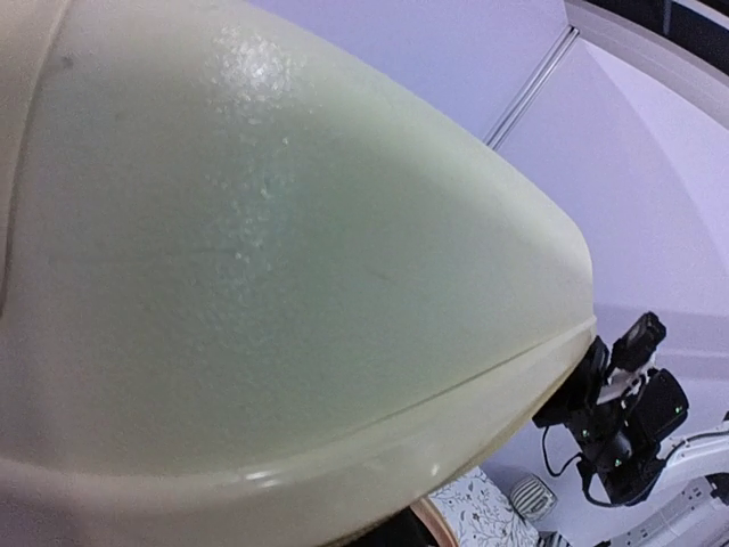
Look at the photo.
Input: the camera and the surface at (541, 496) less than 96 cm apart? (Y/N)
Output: Y
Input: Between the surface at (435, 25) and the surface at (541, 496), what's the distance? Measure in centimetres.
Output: ~89.5 cm
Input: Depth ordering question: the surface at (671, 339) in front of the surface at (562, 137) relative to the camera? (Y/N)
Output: Y
